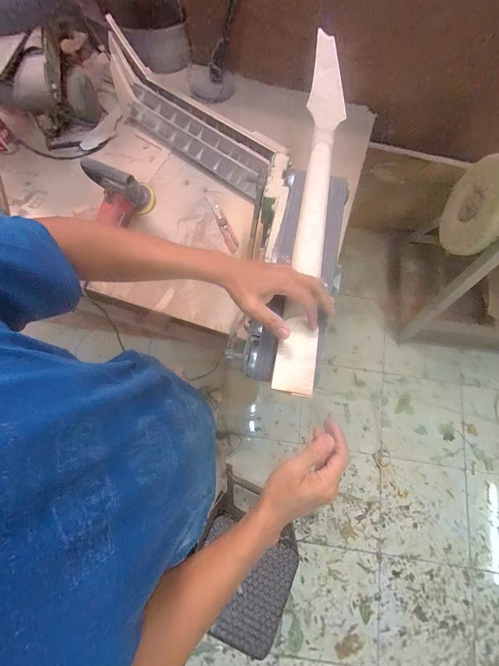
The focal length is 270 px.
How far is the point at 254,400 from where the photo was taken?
1.351 meters

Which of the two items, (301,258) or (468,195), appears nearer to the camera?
(301,258)

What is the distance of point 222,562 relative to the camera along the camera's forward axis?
326mm

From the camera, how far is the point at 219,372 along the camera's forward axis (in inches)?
53.28

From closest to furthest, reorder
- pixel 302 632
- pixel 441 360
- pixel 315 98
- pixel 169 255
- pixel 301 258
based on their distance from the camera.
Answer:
pixel 169 255
pixel 301 258
pixel 315 98
pixel 302 632
pixel 441 360

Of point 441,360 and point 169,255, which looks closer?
point 169,255

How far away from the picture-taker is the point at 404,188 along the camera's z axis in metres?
1.121

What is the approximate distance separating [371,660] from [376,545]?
1.296 ft

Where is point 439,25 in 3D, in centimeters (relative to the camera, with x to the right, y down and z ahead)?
(51.2, -83.0, 74.3)

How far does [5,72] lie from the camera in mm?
528

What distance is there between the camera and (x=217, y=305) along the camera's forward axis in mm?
733

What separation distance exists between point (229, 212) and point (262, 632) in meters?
1.167

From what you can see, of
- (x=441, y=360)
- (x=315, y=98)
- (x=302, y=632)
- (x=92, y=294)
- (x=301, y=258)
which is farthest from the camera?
(x=441, y=360)

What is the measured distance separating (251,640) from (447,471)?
3.509 ft

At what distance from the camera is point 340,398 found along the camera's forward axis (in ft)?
4.500

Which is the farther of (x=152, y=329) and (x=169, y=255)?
(x=152, y=329)

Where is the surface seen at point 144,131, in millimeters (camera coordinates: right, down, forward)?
(-322, -616, 841)

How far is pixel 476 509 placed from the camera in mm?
1222

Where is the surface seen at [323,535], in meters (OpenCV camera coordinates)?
(0.320, 0.879, 1.196)

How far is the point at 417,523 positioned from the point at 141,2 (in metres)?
2.151

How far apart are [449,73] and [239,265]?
103.2 cm

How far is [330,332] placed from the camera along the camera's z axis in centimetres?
143.8

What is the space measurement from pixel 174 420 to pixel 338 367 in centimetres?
117.7
